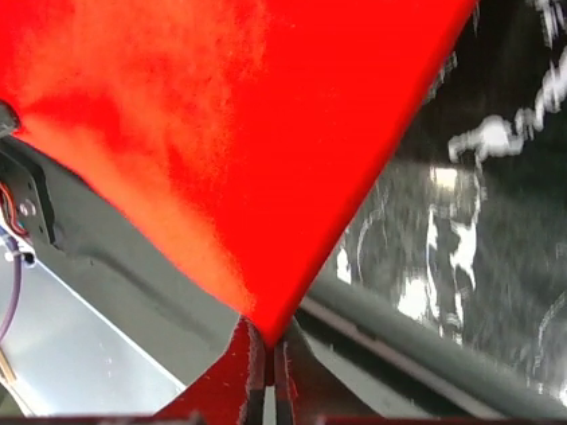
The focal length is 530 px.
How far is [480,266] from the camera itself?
177 mm

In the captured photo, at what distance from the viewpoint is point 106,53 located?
8.87 inches

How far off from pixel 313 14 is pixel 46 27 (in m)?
0.147

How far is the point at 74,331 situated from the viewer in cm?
49.4

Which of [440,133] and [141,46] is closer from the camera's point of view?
[440,133]

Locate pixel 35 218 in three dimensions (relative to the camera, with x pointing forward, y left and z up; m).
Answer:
(0.422, 0.200, -0.005)

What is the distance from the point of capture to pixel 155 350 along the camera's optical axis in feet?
1.243

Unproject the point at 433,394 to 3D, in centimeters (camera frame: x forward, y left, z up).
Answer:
(21.2, -6.2, -7.5)

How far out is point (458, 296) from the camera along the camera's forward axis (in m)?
0.186

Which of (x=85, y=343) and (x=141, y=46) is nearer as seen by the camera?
(x=141, y=46)

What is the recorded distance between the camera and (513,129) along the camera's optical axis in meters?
0.153

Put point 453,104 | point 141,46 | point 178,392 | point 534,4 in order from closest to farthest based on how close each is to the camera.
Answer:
point 534,4 < point 453,104 < point 141,46 < point 178,392

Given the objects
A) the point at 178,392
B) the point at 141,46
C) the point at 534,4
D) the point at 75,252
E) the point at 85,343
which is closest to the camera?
the point at 534,4

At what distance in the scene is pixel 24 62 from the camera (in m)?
0.257

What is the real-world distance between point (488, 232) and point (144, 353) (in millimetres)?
301

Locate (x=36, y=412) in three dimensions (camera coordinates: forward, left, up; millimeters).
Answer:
(781, 381, -308)

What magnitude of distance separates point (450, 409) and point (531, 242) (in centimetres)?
8.5

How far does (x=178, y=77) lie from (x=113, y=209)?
0.160 meters

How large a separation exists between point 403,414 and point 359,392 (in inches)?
0.93

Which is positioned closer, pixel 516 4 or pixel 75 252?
pixel 516 4

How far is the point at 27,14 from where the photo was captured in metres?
0.252

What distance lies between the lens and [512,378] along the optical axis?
184 mm

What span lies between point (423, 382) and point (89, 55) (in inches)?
7.85
